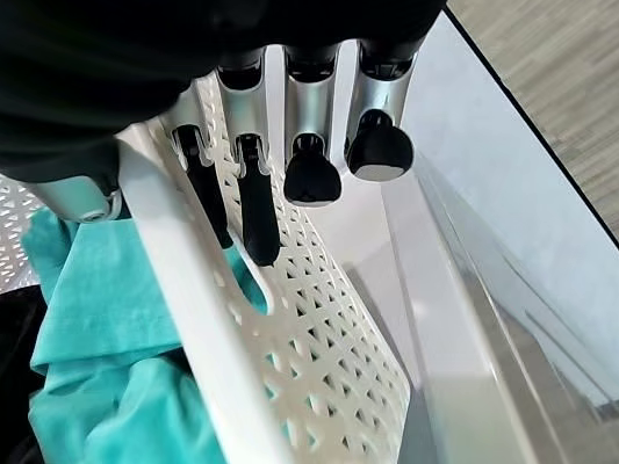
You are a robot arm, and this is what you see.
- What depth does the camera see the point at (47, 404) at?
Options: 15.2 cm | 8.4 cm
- 15.2 cm
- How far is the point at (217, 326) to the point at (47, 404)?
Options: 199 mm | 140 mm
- 140 mm
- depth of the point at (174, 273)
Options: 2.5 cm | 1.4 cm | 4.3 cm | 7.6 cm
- 7.6 cm
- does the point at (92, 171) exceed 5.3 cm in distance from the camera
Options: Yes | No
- Yes
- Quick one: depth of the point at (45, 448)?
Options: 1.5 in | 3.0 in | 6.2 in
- 6.2 in
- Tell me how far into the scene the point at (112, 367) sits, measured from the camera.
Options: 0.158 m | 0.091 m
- 0.158 m
